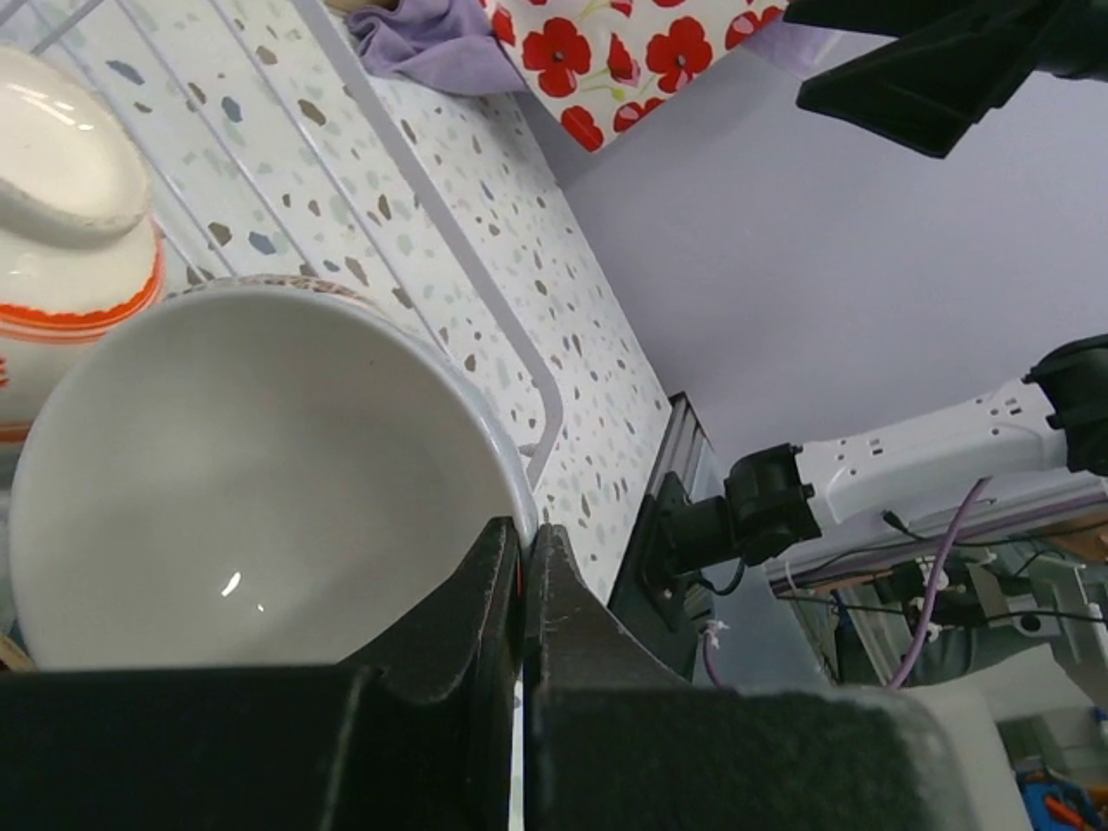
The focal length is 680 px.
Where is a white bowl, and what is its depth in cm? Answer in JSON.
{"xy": [260, 471], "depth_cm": 16.0}
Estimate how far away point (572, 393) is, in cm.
61.7
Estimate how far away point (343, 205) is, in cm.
41.6
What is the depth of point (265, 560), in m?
0.161
